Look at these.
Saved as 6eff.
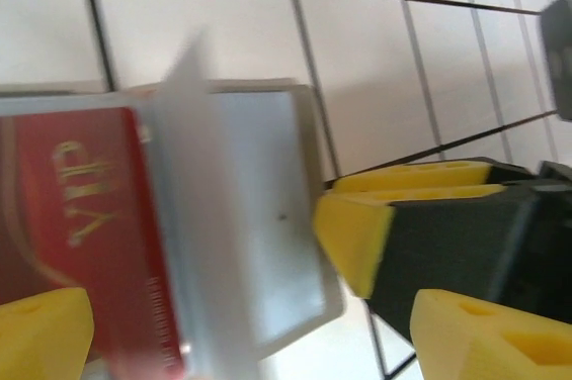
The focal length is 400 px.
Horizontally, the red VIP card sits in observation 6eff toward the left.
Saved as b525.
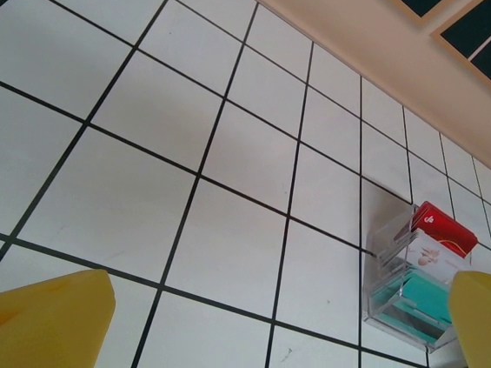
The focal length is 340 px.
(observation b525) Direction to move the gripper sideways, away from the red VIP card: left.
